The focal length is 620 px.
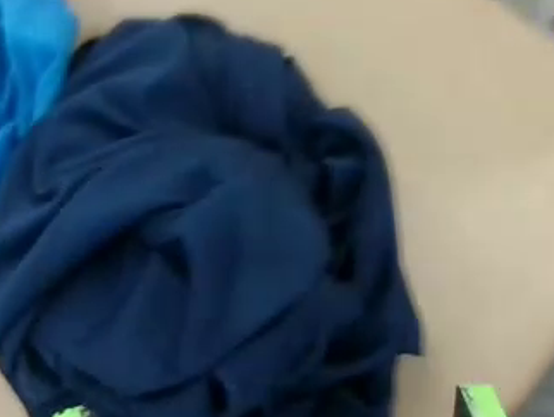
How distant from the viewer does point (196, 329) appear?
235 millimetres

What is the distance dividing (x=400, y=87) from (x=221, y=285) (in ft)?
0.72

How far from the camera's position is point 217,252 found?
9.26 inches

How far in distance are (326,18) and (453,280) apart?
0.629 feet

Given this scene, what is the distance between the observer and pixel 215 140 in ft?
0.84

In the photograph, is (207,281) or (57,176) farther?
(57,176)

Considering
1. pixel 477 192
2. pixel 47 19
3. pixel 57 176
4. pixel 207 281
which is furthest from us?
pixel 477 192

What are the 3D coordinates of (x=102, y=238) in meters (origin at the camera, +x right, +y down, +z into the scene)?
(-0.070, 0.011, 0.244)

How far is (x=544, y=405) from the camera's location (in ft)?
1.05

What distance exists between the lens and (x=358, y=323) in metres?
0.30

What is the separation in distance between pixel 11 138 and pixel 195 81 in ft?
0.34

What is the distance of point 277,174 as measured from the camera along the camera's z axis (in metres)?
0.26

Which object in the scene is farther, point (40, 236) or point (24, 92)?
point (24, 92)

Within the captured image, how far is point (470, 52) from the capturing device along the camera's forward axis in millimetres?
404

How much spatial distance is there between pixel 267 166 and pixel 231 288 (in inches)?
2.05

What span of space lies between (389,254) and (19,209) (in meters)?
0.18

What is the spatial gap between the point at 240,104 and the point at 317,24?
130mm

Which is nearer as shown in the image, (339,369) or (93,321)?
(93,321)

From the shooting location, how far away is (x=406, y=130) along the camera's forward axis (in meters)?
0.39

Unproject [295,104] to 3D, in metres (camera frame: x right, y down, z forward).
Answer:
(0.009, -0.055, 0.327)

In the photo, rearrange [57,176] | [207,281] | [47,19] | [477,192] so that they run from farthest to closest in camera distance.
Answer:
[477,192]
[47,19]
[57,176]
[207,281]

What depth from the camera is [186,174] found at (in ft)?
0.81

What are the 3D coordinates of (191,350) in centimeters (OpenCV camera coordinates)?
(-3.3, 5.4, 23.5)
